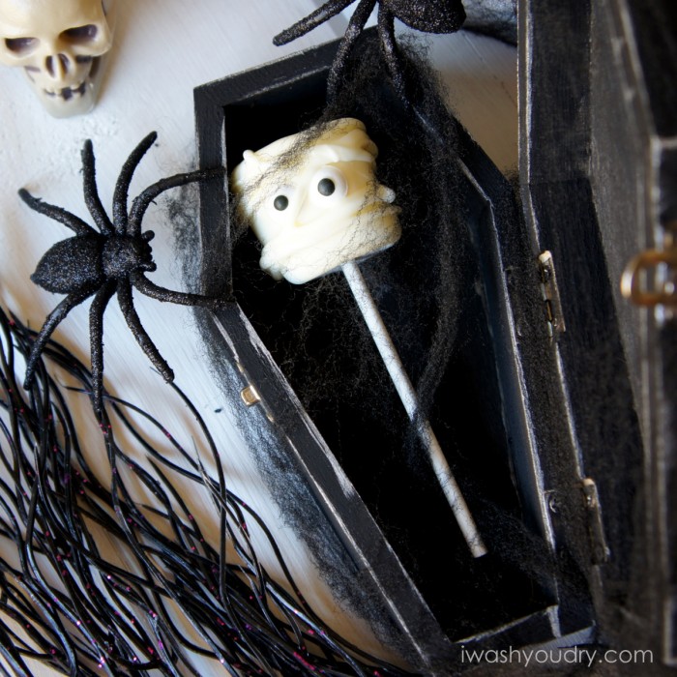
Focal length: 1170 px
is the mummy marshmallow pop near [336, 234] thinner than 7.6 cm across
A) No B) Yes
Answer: B
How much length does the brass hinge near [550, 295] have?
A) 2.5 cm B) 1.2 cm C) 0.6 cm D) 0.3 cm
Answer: A
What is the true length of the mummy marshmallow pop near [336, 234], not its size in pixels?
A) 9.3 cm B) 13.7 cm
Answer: B
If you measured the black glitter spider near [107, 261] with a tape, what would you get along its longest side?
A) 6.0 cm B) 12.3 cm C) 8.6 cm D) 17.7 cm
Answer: C
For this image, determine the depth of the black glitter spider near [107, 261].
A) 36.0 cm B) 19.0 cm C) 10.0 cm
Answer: A
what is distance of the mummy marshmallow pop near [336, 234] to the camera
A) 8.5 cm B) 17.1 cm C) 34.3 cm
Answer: C
